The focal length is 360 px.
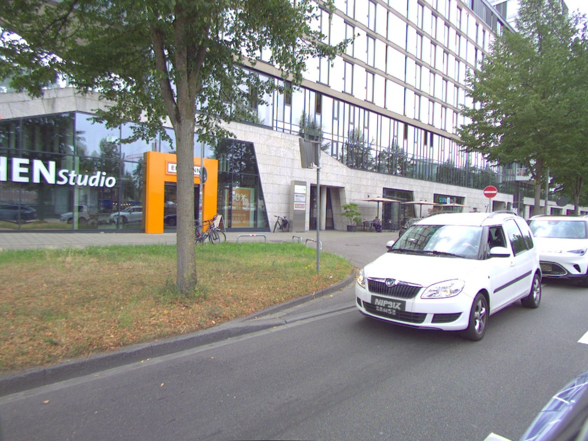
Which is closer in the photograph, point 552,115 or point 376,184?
point 552,115

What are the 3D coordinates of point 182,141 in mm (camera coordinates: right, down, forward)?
(-1770, -1203, 5646)

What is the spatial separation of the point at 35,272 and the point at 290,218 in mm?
18497

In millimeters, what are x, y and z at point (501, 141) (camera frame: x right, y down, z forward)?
(12090, -4439, 22069)

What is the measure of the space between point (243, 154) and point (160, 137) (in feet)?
61.3

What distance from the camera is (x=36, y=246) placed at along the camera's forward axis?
10885mm

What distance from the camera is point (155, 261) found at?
9177 millimetres

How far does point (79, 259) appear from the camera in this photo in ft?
28.9

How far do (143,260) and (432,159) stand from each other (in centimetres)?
3637

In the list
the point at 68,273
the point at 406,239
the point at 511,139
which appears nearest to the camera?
the point at 406,239

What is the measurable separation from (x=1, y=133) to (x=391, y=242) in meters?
28.7

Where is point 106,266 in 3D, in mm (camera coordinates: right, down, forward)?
(-4318, 1012, 8159)

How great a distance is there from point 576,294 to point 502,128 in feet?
41.0

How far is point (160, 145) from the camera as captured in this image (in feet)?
60.7

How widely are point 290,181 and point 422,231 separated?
18.6m

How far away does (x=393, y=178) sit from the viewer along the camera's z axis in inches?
1340

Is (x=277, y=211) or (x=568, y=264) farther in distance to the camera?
(x=277, y=211)

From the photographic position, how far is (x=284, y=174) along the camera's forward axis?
24670 millimetres

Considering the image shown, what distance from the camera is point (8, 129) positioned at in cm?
2427

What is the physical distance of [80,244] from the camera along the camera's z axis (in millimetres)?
12095

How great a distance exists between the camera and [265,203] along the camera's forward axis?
77.0ft

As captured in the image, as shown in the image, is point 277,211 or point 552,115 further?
point 277,211

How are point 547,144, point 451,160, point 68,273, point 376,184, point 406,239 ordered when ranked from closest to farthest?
point 406,239, point 68,273, point 547,144, point 376,184, point 451,160
